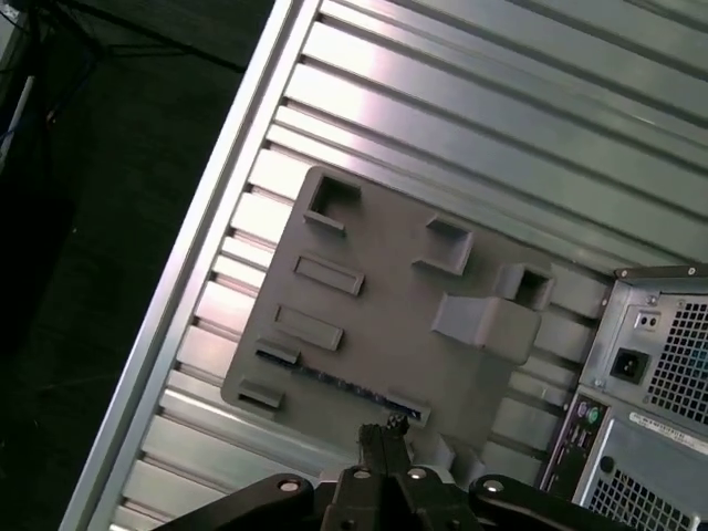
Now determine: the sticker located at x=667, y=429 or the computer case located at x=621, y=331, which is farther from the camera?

the computer case

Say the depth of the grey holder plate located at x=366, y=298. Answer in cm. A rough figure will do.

36 centimetres

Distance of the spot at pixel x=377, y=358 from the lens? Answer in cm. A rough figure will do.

36 centimetres

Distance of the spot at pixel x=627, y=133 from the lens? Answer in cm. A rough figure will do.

37 centimetres

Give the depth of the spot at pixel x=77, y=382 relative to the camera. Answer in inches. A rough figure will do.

44 inches

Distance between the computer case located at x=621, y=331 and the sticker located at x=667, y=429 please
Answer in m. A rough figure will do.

0.11 metres

